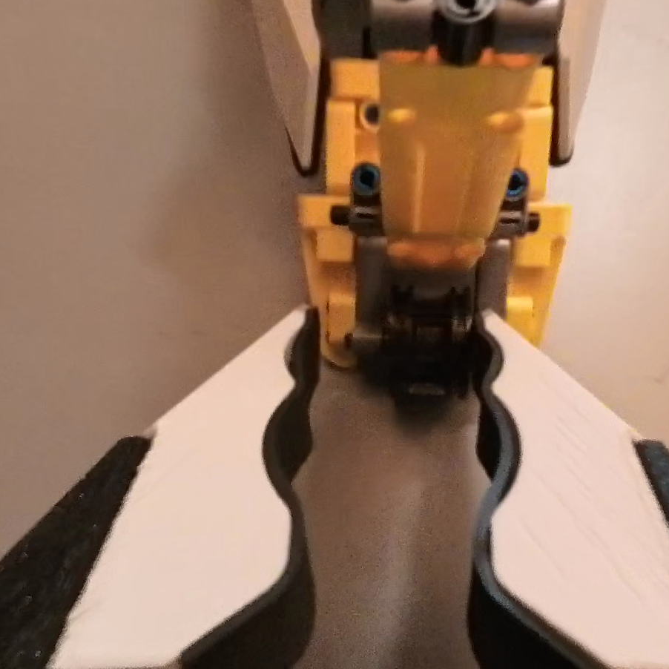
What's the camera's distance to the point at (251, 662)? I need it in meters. 0.068 meters
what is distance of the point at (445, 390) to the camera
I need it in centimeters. 15.1 centimeters
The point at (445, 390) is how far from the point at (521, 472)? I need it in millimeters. 68 millimeters
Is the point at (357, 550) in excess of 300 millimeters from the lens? No
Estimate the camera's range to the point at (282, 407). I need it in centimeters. 10.2 centimeters
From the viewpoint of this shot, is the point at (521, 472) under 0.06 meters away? No
